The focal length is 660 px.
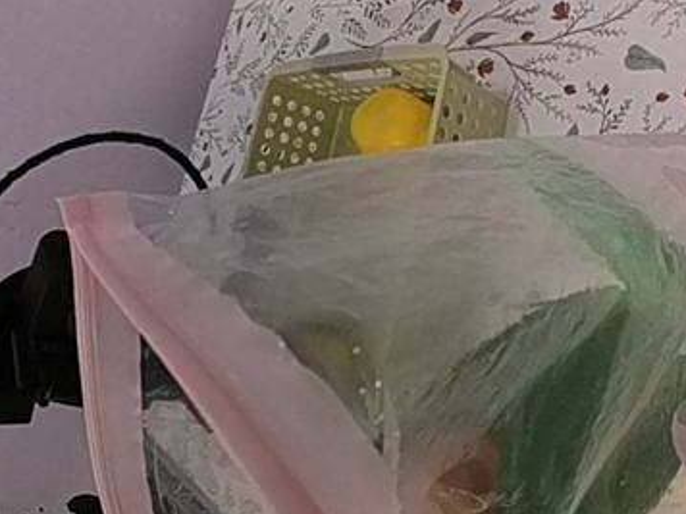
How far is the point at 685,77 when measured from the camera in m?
0.359

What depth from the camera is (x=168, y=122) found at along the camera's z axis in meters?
0.848

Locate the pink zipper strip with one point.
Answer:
(288, 468)

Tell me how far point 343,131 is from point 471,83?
194 millimetres

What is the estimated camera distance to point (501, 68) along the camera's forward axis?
18.46 inches

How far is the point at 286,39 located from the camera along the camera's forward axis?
0.695 m

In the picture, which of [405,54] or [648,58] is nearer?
[648,58]

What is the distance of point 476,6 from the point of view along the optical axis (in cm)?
49.7

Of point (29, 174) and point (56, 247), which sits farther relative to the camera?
point (29, 174)

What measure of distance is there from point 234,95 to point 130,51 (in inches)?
6.63

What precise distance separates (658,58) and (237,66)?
20.41 inches

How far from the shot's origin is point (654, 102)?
0.374 meters

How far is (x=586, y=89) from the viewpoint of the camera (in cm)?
41.2

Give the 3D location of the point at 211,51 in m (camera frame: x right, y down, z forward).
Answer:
(-0.181, -0.285, 0.866)

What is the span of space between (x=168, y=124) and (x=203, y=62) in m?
0.098

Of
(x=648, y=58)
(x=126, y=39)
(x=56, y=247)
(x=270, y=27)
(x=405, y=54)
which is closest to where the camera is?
(x=56, y=247)

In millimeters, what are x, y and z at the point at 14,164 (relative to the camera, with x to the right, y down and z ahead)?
(-399, -117, 729)

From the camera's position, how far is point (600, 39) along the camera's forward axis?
0.409m
